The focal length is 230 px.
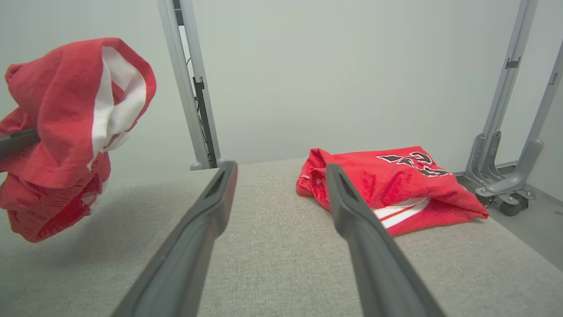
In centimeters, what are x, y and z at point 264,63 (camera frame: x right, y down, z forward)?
(-4.8, -27.1, 63.9)

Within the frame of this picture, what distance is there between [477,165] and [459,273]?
87.9 centimetres

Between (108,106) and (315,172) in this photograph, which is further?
(315,172)

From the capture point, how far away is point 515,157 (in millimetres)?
854

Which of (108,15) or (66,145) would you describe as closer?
(66,145)

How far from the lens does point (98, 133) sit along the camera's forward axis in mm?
169

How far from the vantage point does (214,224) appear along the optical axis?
0.080 meters

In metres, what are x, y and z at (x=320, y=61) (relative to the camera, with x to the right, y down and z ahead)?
(0.115, -0.283, 0.650)

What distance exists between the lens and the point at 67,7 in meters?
0.517

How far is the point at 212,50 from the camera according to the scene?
2.004 feet

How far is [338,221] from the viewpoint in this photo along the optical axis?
0.085 m

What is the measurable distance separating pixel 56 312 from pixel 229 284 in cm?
15.3

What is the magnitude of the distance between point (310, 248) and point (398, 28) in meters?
0.684

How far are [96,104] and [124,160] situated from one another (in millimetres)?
635

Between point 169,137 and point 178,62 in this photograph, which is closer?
point 178,62

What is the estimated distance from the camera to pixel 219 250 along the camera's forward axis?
241 millimetres

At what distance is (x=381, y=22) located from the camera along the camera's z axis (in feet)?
2.040

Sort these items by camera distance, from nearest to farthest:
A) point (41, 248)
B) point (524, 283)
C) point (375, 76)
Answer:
1. point (524, 283)
2. point (41, 248)
3. point (375, 76)

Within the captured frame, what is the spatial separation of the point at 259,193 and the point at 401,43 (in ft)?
2.078

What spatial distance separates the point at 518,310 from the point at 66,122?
0.387m

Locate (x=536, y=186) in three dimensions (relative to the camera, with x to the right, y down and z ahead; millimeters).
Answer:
(867, 97, 714)

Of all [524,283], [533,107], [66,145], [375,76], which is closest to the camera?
[66,145]

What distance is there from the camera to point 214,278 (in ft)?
0.696
